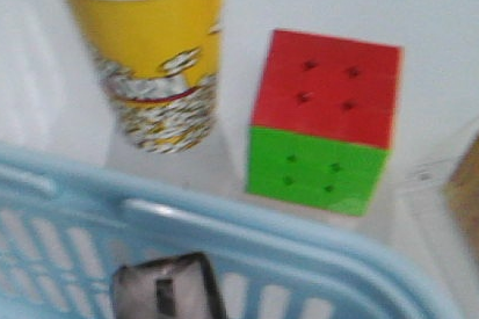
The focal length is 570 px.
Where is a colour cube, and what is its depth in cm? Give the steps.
Position in the image: (324, 116)
Endpoints: (309, 204), (336, 38)
Span in pixels = sqrt((336 - 309)**2 + (204 - 38)**2) = 168 px
True span ~ 11.6 cm
Distance from the camera = focal length * true span / span in pixels = 570 * 11.6 / 168 = 39.4 cm
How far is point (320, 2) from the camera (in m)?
0.528
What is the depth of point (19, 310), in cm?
40.1
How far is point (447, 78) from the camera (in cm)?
48.2
